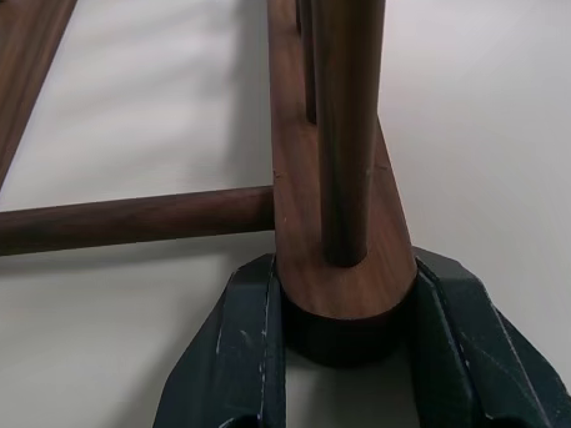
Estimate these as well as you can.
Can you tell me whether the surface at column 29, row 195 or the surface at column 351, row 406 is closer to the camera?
the surface at column 351, row 406
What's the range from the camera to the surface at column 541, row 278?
4.0in
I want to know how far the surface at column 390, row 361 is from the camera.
3.6in
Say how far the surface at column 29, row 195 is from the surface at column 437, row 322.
4.5in
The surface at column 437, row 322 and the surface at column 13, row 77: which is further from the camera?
the surface at column 13, row 77
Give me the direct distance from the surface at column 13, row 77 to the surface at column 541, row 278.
6.0in
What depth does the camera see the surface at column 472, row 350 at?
2.5in
